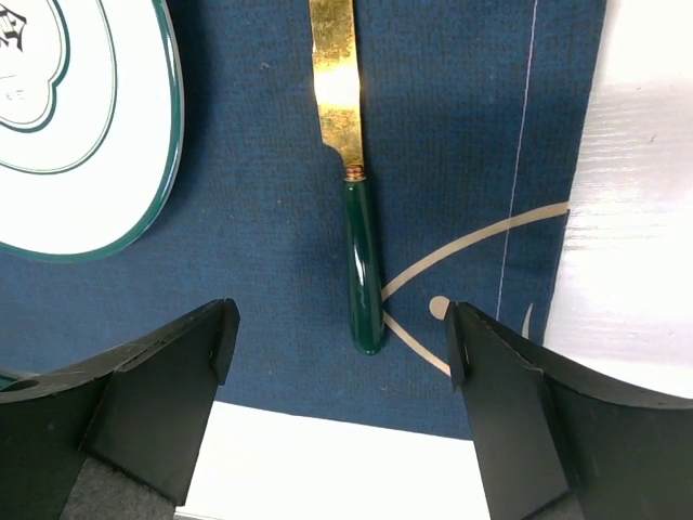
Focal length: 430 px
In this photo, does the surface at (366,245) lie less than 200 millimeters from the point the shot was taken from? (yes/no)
Yes
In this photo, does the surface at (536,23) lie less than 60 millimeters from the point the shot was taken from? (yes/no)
No
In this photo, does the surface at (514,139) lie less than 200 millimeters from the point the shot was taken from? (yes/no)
Yes
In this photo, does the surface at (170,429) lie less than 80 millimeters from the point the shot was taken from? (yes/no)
No
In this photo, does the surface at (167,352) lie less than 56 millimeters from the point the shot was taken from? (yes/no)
No
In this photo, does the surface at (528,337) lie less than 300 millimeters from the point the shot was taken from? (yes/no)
Yes
